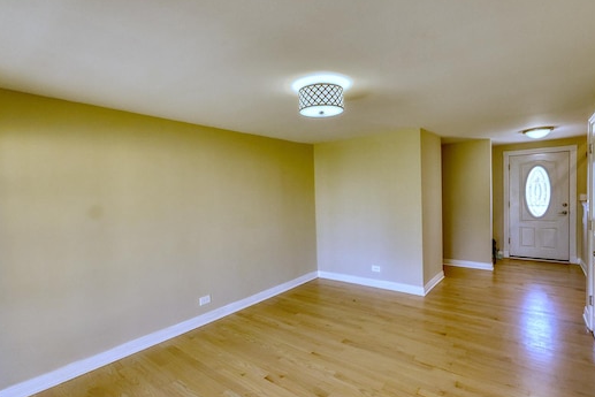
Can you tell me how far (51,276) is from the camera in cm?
254

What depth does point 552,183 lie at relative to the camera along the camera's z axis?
18.7 feet

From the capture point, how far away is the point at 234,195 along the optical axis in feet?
13.2

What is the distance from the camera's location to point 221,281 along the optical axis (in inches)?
150

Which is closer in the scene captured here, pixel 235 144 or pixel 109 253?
pixel 109 253

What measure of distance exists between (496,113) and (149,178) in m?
3.81

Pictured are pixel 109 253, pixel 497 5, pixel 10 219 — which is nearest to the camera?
pixel 497 5

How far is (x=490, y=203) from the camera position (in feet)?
17.3

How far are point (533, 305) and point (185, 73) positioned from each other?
4.55m

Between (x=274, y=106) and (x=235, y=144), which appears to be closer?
(x=274, y=106)

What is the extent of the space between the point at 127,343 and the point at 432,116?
13.1ft

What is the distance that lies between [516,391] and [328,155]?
151 inches

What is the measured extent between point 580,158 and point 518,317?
155 inches

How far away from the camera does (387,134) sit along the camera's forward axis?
14.5 feet

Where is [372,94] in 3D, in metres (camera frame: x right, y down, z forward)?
(0.64, -0.88, 2.64)

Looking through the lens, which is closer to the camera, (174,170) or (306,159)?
(174,170)

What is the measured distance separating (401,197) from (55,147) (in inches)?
153

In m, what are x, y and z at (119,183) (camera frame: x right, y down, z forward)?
(-1.69, -0.14, 2.97)

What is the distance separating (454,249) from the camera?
5712 mm

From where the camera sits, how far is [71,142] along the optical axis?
269 centimetres

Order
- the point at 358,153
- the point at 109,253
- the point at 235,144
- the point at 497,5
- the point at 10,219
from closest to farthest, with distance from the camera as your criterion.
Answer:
the point at 497,5, the point at 10,219, the point at 109,253, the point at 235,144, the point at 358,153

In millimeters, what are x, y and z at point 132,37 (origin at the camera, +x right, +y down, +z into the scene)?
(-863, -844, 1674)

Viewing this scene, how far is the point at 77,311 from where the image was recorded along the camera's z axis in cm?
265
